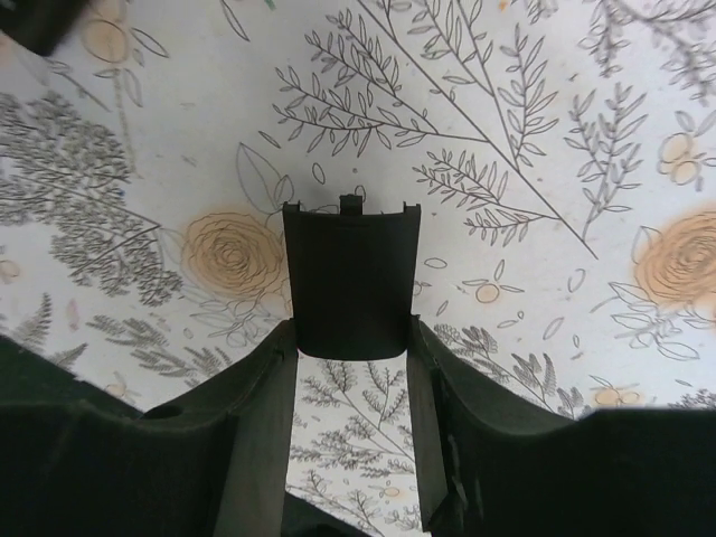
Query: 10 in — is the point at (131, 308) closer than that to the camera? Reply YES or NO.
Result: YES
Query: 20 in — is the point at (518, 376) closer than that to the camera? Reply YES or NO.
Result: YES
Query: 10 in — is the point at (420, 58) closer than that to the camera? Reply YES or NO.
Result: YES
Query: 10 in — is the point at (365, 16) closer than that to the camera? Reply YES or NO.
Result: YES
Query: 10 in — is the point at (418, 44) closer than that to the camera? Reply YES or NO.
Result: YES
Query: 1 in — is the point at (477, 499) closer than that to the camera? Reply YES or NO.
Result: NO
